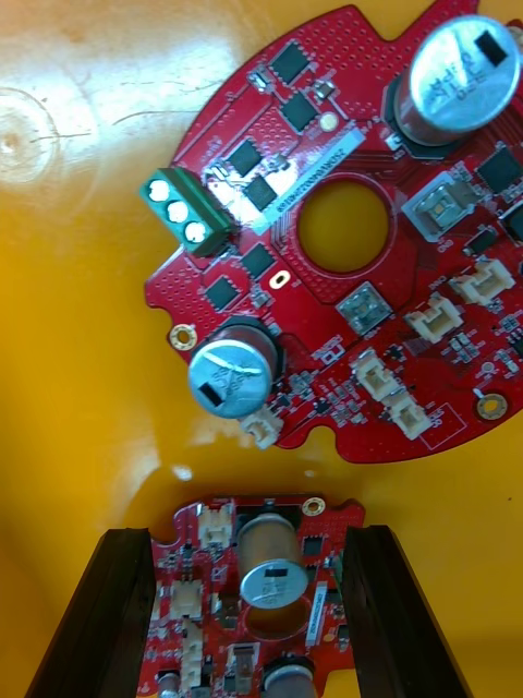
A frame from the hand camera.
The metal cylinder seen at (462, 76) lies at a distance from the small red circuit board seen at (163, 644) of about 6 inches.
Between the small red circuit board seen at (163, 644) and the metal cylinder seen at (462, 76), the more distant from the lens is the small red circuit board.
